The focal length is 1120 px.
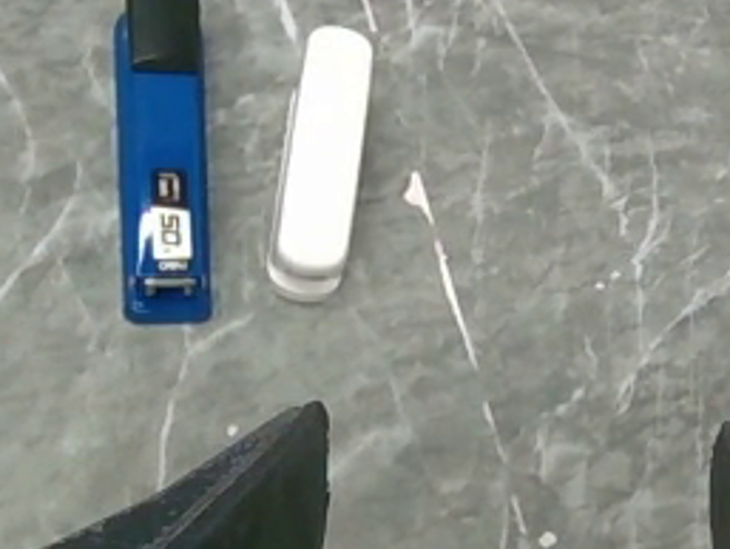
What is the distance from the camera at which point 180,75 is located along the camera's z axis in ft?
1.457

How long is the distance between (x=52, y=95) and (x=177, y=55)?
0.237ft

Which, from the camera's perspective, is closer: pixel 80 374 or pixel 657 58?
pixel 80 374

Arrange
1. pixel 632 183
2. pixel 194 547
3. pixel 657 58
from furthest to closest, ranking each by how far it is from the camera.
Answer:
pixel 657 58 > pixel 632 183 > pixel 194 547

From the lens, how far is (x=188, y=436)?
0.426m

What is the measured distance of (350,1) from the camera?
54.3cm

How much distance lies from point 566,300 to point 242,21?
0.194 meters

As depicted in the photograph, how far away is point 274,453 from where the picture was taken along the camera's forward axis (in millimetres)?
127

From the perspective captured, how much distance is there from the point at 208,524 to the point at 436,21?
469 mm

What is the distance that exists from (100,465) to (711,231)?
291 millimetres

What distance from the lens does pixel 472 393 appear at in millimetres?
454

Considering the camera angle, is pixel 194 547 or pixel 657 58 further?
pixel 657 58

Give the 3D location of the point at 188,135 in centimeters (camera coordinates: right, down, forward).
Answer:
(-6.4, -5.2, 43.7)

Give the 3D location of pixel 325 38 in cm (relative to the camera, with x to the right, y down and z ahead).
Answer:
(-1.4, -9.4, 45.8)

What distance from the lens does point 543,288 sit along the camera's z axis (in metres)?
0.485

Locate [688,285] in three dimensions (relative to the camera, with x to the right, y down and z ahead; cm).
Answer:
(15.0, 0.5, 50.0)

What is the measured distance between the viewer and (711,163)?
538 mm

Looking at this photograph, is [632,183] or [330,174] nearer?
[330,174]

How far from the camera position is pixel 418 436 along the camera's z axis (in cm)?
44.1

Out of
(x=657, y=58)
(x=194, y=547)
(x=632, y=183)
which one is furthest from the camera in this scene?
(x=657, y=58)

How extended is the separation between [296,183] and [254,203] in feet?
0.149

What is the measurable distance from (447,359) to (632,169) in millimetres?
144

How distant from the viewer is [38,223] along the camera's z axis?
1.503 feet
